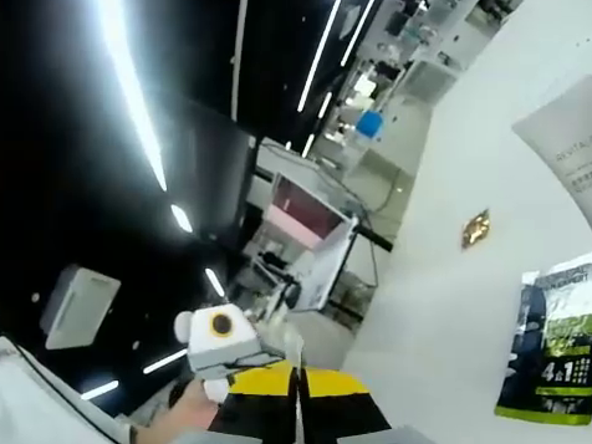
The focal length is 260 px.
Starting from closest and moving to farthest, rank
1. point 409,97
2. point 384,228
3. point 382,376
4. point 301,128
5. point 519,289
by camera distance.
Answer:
1. point 519,289
2. point 382,376
3. point 409,97
4. point 384,228
5. point 301,128

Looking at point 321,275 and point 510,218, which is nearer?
point 510,218

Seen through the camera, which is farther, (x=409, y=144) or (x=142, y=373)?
(x=142, y=373)

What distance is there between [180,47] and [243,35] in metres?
0.814

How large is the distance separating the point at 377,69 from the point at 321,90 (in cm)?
121.6

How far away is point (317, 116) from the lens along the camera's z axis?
16.277 ft

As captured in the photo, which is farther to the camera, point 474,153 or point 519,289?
point 474,153

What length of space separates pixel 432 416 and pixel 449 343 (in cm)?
10.2

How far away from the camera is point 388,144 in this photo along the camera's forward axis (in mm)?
2759

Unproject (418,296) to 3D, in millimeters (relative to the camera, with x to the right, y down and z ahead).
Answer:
(227, 133, 436)

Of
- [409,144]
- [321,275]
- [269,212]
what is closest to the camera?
[321,275]

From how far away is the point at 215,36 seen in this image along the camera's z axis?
7.345 ft

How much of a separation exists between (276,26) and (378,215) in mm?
3092

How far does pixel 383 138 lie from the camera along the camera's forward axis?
273.8 centimetres

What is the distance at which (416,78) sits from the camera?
5.512 ft

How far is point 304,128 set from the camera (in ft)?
16.851

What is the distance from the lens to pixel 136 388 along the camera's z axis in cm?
356.7

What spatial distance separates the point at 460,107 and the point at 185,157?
893 millimetres

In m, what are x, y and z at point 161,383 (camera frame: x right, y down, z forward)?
(-2.559, 2.938, 3.767)

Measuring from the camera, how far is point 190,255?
4128 millimetres

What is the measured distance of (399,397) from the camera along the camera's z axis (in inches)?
11.87

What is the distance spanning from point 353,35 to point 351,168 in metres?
2.784

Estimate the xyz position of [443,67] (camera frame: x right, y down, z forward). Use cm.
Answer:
(102.4, -113.1, 142.4)
